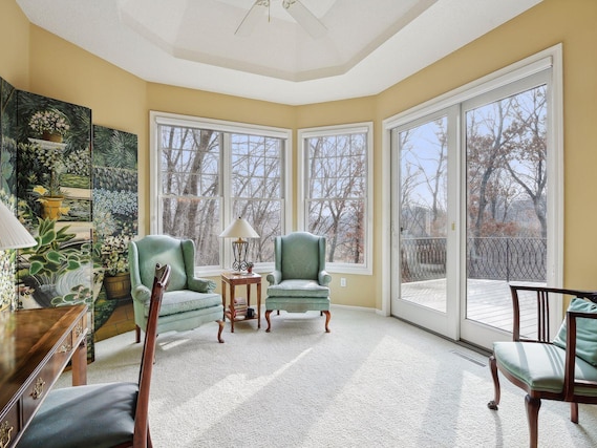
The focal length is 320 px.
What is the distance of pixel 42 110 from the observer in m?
2.56

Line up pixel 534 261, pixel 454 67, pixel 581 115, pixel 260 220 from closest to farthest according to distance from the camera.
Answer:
pixel 581 115, pixel 534 261, pixel 454 67, pixel 260 220

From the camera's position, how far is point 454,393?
2210mm

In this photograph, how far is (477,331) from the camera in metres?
2.98

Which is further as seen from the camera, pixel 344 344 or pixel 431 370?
pixel 344 344

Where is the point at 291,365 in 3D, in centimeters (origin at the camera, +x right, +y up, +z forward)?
(-6, -118, 268)

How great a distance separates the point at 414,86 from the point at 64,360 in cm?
382

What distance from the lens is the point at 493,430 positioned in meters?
1.83

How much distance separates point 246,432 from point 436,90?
3.43m

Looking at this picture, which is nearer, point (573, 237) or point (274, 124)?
point (573, 237)

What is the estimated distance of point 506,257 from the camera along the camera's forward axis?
9.09ft

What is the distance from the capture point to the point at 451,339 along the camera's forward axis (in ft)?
10.5

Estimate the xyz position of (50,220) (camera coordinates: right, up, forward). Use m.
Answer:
(-2.01, 0.03, 2.62)

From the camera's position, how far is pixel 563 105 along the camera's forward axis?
7.38 feet

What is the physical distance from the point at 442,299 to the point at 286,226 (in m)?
2.18

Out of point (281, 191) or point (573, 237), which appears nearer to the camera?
point (573, 237)

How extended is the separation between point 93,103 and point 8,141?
1062 mm

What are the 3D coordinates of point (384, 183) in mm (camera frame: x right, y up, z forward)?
(1079, 513, 4015)

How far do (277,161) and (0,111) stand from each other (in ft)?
9.57

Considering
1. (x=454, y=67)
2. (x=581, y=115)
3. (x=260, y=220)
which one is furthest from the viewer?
(x=260, y=220)

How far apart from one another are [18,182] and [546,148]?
4.08 metres

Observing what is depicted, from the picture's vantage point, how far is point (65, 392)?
1331mm

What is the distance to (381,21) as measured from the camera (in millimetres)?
2904
